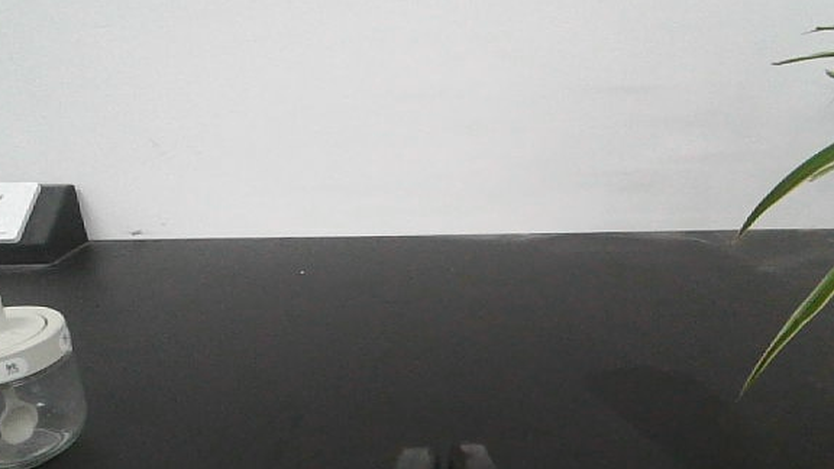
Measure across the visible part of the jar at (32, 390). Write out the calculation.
True span: about 9.6 cm
Edge pixels: (32, 307), (32, 466)
Apparent span = 466 - 307 = 159 px
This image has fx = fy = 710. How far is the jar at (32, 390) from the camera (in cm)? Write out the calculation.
Depth = focal length * true span / apparent span = 710 * 9.6 / 159 = 42.9 cm
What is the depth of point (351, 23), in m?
0.774
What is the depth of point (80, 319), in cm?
64.3
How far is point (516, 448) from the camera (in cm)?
44.3
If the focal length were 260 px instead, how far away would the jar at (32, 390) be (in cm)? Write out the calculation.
Depth = focal length * true span / apparent span = 260 * 9.6 / 159 = 15.7 cm
